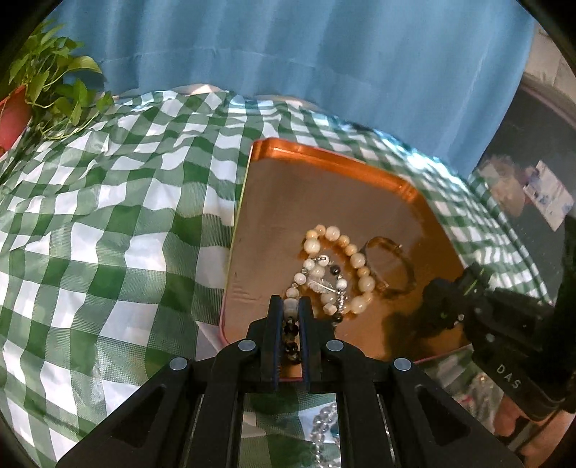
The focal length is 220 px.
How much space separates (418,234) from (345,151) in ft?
0.583

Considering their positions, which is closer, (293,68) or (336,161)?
(336,161)

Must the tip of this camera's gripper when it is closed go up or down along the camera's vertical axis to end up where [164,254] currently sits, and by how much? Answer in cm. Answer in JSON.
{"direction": "up", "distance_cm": 2.7}

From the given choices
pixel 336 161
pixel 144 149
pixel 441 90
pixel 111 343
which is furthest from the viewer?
pixel 441 90

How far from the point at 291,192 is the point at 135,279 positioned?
168mm

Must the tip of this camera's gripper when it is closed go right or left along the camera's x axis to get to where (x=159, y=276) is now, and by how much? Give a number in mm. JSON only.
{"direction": "left", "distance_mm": 83}

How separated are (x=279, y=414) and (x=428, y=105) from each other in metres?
0.561

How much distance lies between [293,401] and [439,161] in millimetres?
719

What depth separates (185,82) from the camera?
0.336m

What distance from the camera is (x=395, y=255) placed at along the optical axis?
0.671 ft

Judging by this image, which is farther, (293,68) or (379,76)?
(293,68)

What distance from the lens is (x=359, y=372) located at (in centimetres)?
6.3

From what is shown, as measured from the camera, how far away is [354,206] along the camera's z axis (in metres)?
0.242

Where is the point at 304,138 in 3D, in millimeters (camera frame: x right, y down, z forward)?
(25, -165, 322)

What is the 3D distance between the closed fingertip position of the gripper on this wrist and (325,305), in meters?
0.029

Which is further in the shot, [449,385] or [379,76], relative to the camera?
[379,76]

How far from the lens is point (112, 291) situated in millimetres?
109

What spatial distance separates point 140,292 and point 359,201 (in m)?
0.239

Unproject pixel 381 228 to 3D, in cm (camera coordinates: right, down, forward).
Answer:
(10.2, -1.6, 22.9)

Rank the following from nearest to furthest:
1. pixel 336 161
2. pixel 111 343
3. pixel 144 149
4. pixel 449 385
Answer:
pixel 111 343, pixel 449 385, pixel 144 149, pixel 336 161

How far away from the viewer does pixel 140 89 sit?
0.283 m

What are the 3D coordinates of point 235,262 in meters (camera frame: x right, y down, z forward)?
(-0.037, 0.014, 0.154)

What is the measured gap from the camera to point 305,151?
268 mm

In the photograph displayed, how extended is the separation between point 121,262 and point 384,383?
0.165 m

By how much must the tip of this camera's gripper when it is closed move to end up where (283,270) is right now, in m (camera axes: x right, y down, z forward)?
(-0.003, -0.015, 0.031)

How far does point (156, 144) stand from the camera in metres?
0.222

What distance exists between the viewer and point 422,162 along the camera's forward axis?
1.554 ft
